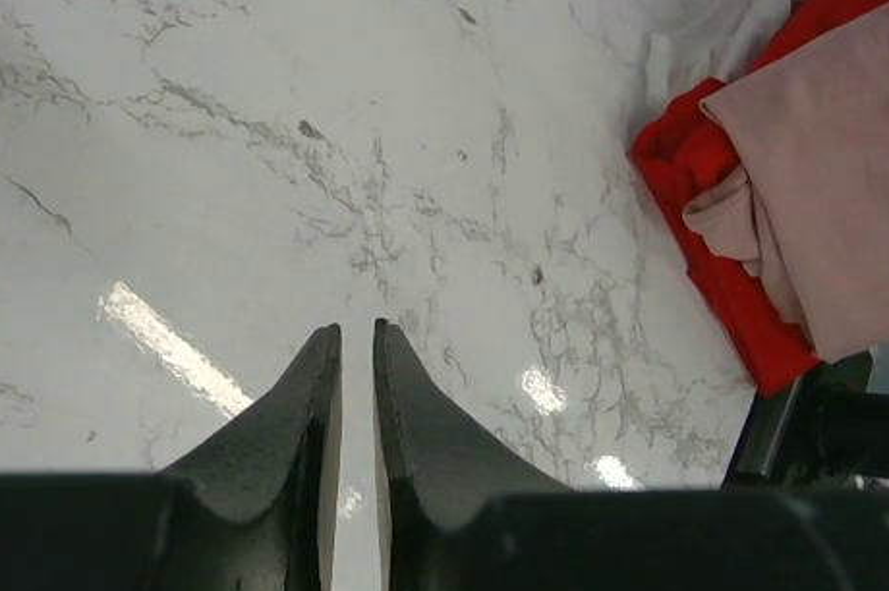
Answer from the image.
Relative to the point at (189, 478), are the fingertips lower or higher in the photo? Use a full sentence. In the photo, the fingertips appear higher than the point at (189, 478).
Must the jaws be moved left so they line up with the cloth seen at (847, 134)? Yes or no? No.
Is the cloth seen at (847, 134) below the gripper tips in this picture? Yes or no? No.
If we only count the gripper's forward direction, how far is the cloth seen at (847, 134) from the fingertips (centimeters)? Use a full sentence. The forward distance from the fingertips along the gripper's axis to the cloth seen at (847, 134) is 26.1 centimeters.
